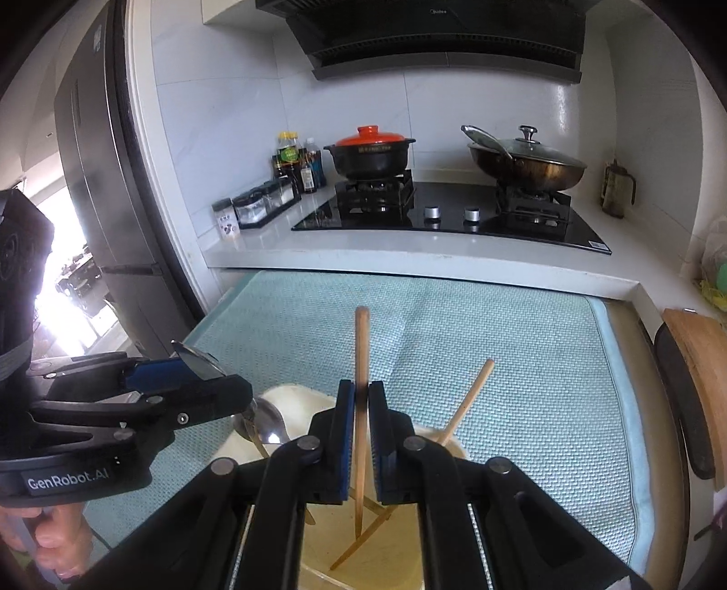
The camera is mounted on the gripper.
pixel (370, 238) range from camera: 55 cm.
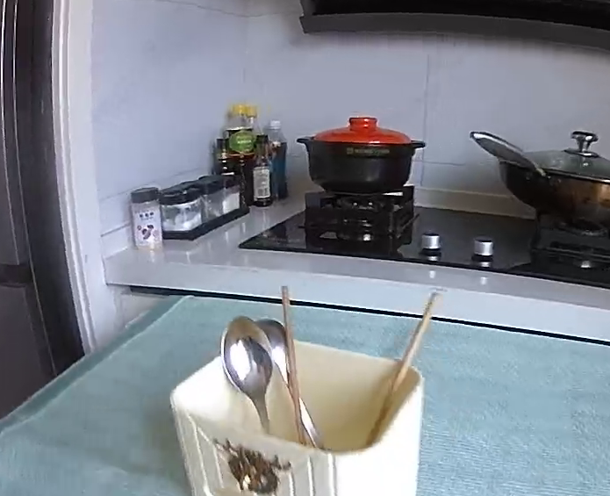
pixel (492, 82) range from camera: 118 cm.
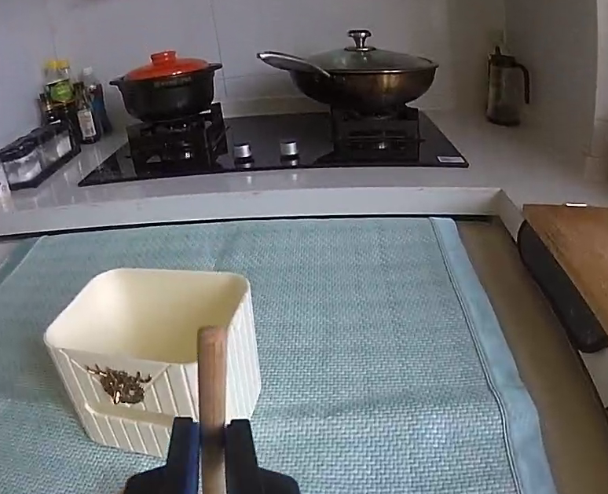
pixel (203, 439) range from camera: 11 cm.
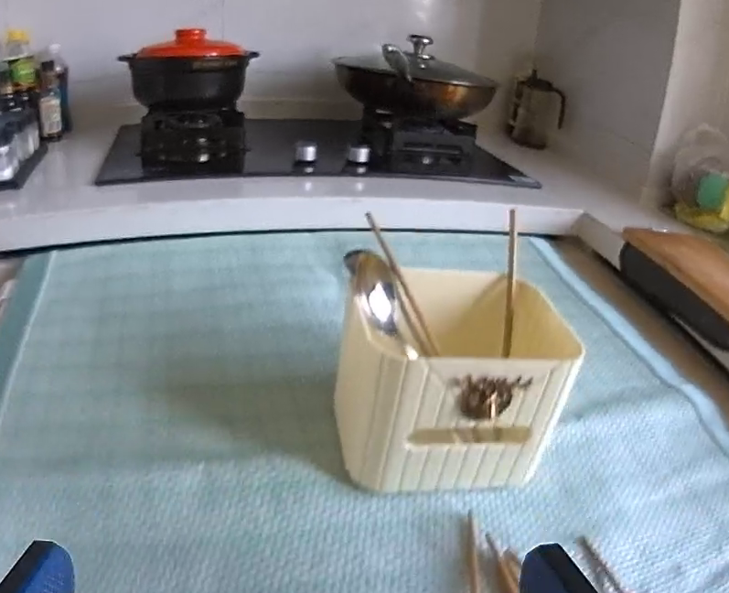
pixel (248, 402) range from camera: 48 cm.
